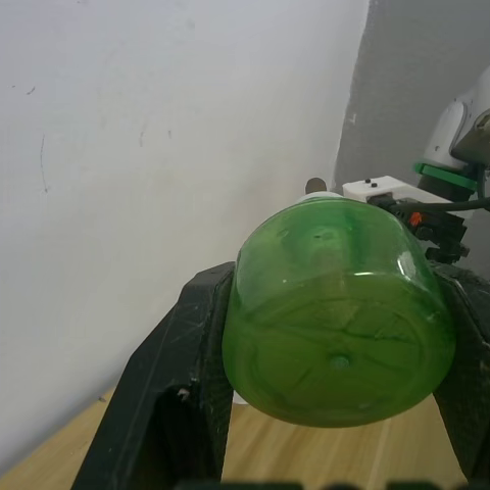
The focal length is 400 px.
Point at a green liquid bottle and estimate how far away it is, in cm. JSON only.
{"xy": [339, 337], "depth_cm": 6.8}
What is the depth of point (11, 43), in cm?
19.6
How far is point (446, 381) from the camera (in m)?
0.08
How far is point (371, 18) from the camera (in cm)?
68.7
